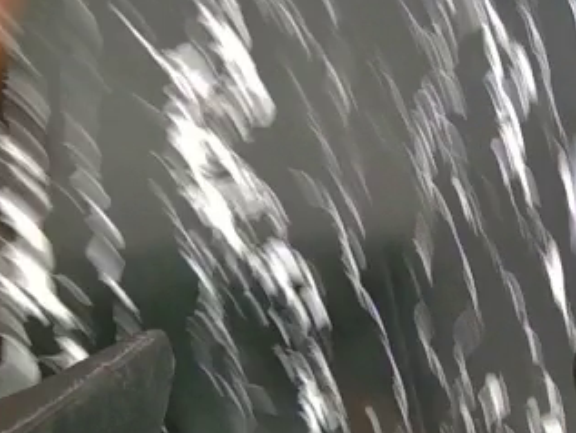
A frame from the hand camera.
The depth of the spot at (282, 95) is 44.8 cm.
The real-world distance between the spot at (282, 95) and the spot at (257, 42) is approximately 3.8 cm.
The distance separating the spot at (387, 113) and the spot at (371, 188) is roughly 5.8 cm.
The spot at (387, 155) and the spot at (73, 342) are 21.8 cm apart.
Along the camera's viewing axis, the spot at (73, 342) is 35.7 cm out.
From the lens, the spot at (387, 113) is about 46.6 cm away.
